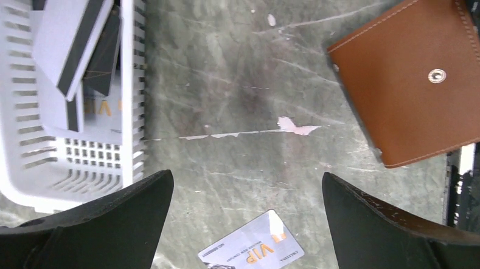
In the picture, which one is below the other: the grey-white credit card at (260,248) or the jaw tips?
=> The grey-white credit card at (260,248).
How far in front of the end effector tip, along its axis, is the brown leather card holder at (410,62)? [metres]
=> Approx. 0.071 m.
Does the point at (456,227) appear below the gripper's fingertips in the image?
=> Yes.
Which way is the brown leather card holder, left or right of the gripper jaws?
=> Right.
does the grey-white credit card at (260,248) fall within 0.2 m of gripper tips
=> Yes.
